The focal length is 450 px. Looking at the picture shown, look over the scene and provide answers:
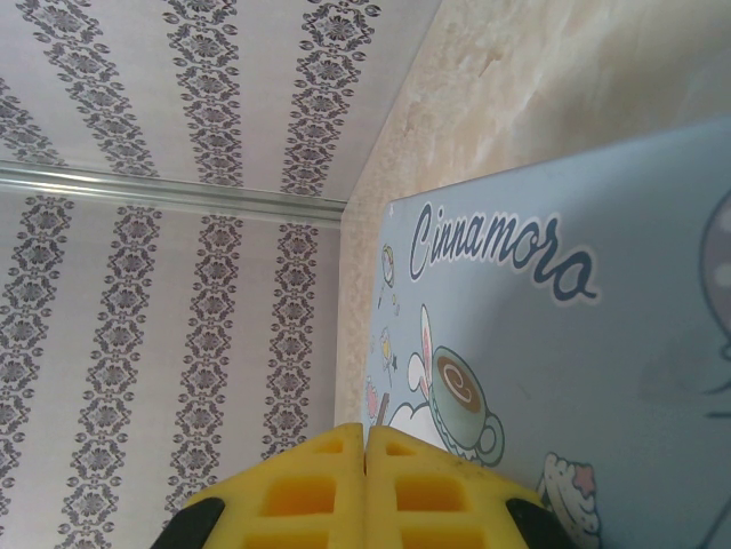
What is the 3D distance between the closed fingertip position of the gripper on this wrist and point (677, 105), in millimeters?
139

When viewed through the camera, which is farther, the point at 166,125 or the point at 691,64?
the point at 166,125

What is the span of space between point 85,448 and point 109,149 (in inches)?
17.29

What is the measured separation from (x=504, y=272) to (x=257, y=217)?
2.452ft

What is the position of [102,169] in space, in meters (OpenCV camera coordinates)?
(-0.424, -0.176, 0.716)

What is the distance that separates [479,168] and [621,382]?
0.224 meters

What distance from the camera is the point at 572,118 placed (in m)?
0.187

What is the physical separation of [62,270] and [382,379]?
0.723m

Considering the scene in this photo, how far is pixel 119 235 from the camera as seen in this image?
73.3cm

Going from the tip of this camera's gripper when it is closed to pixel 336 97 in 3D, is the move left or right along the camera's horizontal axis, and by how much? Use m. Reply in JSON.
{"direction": "left", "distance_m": 0.036}

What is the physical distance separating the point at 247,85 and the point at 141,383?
46.7 centimetres

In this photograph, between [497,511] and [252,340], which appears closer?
[497,511]

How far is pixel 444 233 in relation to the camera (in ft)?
0.393

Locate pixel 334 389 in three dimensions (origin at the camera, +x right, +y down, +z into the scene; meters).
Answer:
(-0.053, 0.183, 0.748)

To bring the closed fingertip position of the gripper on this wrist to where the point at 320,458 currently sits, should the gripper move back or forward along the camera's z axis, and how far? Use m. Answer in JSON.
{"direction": "back", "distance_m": 0.017}

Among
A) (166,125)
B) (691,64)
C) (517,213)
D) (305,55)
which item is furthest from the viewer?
(166,125)

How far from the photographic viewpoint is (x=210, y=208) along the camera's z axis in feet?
2.543

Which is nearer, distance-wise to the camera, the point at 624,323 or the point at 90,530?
the point at 624,323

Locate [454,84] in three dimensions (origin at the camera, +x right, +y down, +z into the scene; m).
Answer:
(0.063, -0.139, 0.319)

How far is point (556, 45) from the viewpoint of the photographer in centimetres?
20.2

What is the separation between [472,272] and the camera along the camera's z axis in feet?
0.340

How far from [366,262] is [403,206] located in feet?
1.306

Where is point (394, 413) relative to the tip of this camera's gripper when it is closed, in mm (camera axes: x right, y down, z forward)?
(9, 9, 54)

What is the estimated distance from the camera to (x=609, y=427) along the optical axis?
0.207 feet

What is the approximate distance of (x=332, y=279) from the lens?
800 millimetres

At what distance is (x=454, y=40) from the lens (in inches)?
12.82

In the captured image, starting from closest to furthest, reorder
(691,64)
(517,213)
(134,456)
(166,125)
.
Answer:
(517,213)
(691,64)
(166,125)
(134,456)
